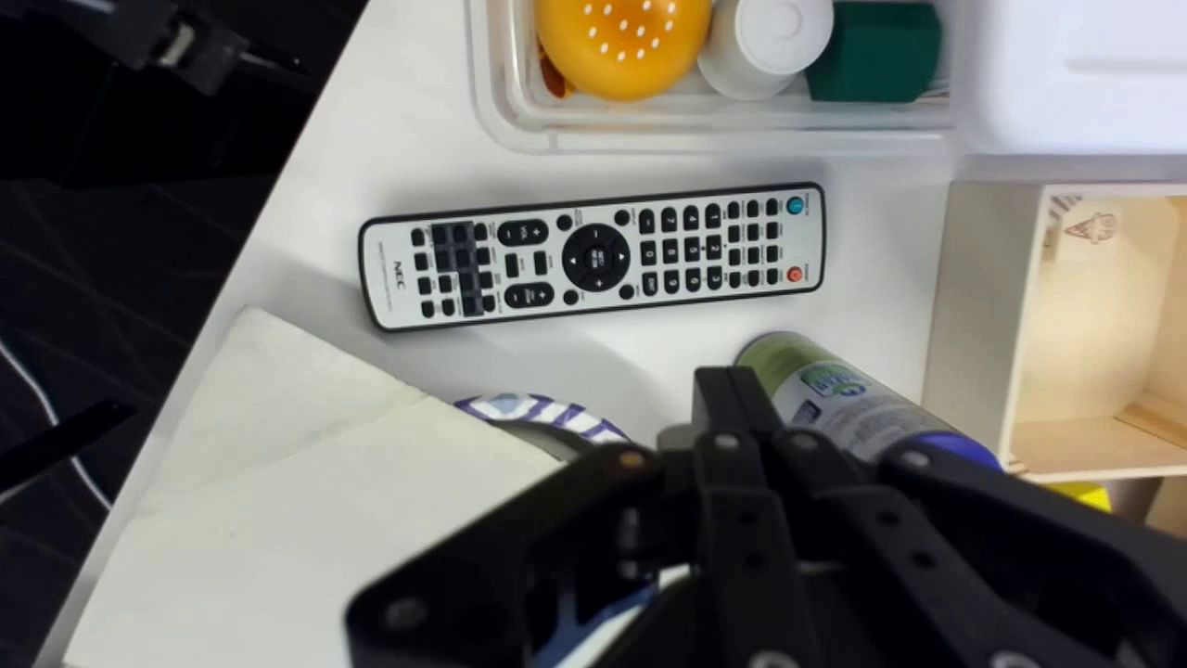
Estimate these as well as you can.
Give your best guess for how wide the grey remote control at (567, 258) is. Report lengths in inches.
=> About 2.0 inches
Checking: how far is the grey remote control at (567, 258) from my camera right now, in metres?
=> About 0.307 metres
